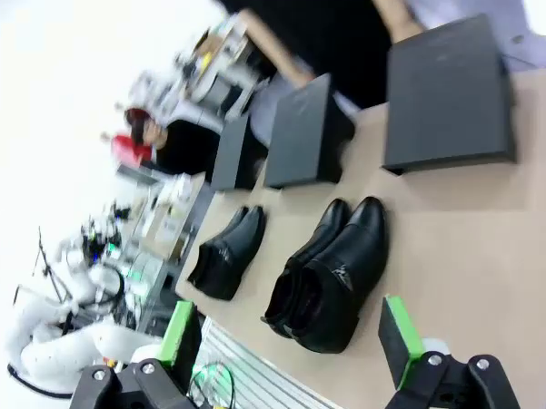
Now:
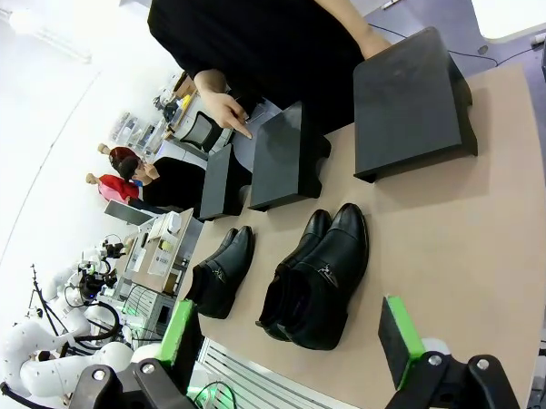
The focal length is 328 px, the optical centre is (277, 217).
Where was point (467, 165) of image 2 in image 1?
[505, 172]
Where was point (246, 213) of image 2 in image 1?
[259, 190]
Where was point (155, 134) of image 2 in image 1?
[172, 94]
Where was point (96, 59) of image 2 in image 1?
[115, 19]
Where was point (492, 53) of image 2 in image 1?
[525, 45]
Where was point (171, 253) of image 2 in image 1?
[179, 220]
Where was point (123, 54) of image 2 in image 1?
[143, 15]
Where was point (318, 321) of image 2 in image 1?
[328, 325]
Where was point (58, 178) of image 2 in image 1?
[71, 136]
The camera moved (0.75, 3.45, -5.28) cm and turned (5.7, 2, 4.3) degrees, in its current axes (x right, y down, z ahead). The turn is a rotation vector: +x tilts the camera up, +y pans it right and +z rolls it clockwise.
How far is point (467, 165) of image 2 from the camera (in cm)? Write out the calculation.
Match in image 1: (505, 172)
Lens distortion: too large to triangulate
Estimated depth: about 46.1 cm
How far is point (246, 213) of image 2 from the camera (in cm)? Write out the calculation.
Match in image 1: (259, 190)
Lens distortion: small
Without the rotation = (259, 190) rotated by (-5.7, -2, -4.3) degrees = (247, 224)
Parallax in y = 224 - 213 = 11 px
Pixels from centre = 224 - 217 = 7 px
Depth = (focal length * move down - pixels from centre * move ahead) / parallax = (328 * 3.45 - 7 * (-5.28)) / 11 = (1131.6 - (-36.96)) / 11 = 1168.56 / 11 = 106.2 cm
